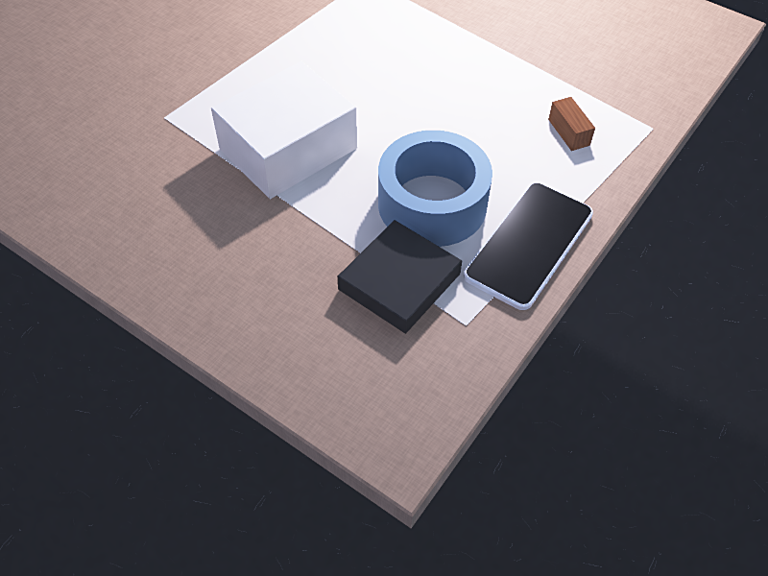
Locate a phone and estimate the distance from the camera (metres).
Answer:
(528,246), 0.787 metres

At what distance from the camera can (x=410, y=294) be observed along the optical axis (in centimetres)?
73.7

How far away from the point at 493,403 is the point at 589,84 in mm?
418

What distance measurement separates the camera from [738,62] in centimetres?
96.0

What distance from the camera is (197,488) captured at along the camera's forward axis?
159.9 centimetres

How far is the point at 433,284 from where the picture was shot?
0.743 meters

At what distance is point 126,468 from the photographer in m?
1.620

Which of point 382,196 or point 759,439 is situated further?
point 759,439

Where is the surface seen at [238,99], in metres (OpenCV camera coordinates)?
(-0.143, -0.186, 0.828)

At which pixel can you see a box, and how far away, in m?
(399,276), 0.748 m

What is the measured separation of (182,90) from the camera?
3.019 feet

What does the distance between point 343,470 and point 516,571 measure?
3.144ft

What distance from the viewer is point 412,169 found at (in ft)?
2.734

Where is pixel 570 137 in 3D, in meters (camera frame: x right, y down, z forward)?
(0.192, -0.154, 0.863)

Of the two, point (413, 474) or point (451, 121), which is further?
point (451, 121)

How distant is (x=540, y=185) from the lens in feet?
2.727

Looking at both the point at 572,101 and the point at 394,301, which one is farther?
the point at 572,101

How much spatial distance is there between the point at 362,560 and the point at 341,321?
903 millimetres

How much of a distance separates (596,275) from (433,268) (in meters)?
1.228
